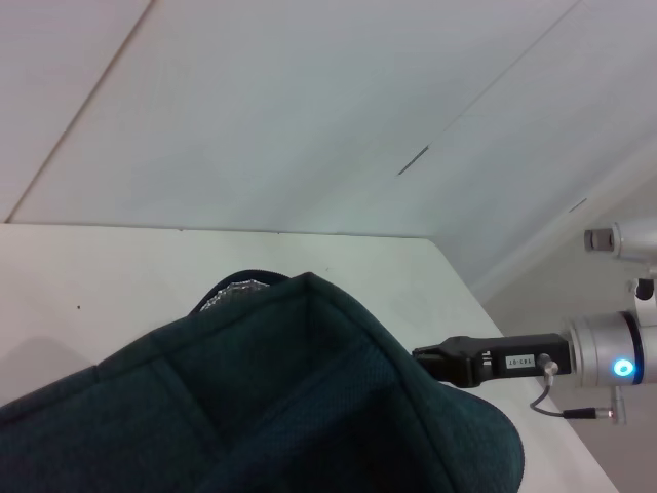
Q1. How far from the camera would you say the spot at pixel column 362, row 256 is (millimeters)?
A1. Estimated at 733 mm.

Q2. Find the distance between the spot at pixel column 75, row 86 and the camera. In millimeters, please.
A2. About 343 mm.

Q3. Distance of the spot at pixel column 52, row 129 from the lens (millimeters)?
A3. The camera is 361 mm from the spot at pixel column 52, row 129.

